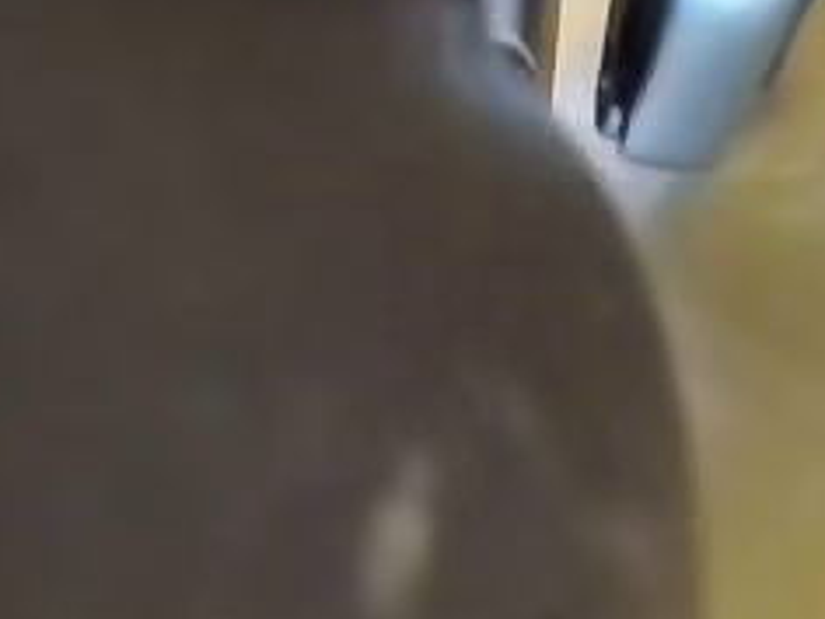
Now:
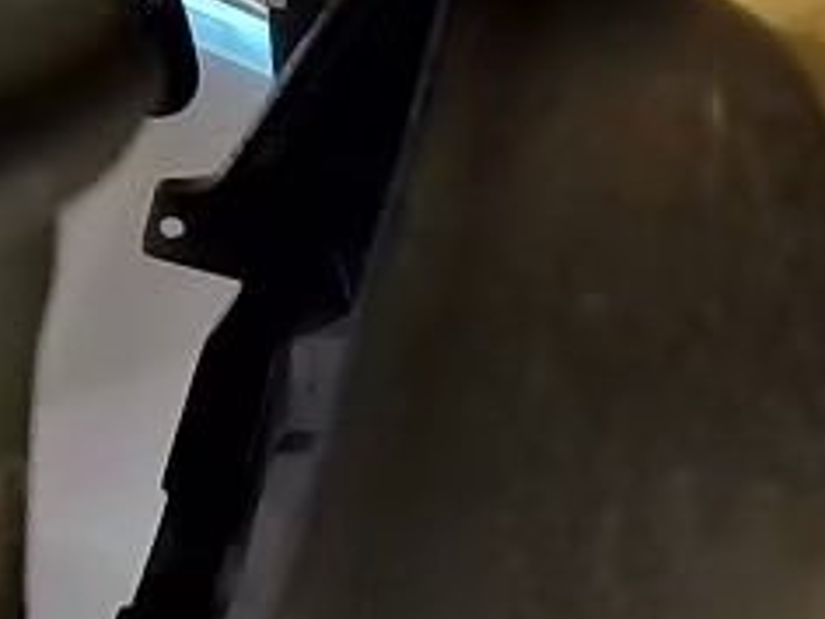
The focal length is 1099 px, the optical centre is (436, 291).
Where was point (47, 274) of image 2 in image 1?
on the gripper
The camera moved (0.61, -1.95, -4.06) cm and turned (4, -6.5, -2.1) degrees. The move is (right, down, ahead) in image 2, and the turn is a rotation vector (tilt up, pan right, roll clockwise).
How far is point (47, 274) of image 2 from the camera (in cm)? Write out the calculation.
Match in image 1: it moves with the camera, so can't triangulate
Estimated depth ≈ 6.3 cm
